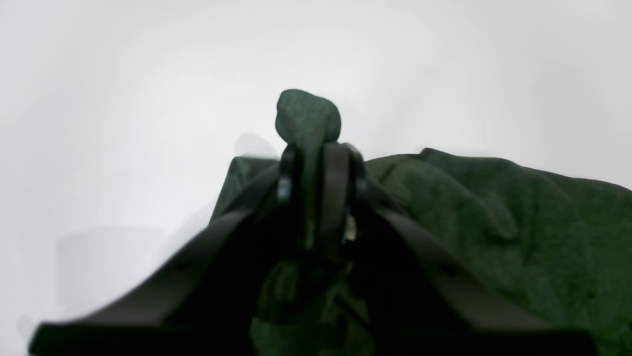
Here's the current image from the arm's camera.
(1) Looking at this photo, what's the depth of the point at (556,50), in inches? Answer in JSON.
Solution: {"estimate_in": 7.9}
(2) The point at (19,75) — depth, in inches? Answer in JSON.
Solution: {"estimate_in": 5.0}
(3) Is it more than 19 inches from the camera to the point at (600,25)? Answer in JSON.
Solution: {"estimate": false}
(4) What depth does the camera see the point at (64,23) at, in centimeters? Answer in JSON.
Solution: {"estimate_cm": 13.2}
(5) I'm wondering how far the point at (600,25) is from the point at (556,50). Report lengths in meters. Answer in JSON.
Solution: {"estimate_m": 0.058}
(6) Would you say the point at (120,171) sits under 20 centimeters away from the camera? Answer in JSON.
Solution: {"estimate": true}
